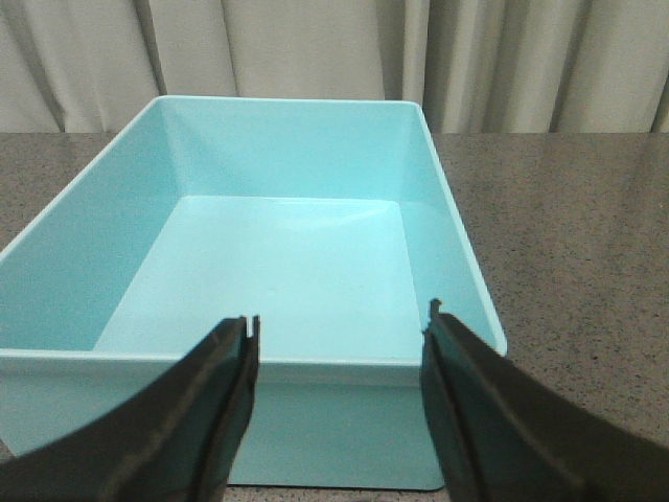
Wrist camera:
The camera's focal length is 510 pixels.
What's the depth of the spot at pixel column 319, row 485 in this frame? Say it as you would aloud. twenty-six centimetres
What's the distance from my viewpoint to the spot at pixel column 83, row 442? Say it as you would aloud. six centimetres
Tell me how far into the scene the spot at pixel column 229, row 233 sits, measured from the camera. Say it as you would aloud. forty-six centimetres
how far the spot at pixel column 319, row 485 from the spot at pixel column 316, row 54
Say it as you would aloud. forty-nine centimetres
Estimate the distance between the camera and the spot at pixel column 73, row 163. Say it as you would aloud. fifty-eight centimetres
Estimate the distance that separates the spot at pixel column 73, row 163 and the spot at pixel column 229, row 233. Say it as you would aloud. twenty-four centimetres
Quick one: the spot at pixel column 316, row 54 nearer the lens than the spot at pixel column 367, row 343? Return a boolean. false
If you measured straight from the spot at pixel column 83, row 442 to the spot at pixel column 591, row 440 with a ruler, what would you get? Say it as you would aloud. six centimetres
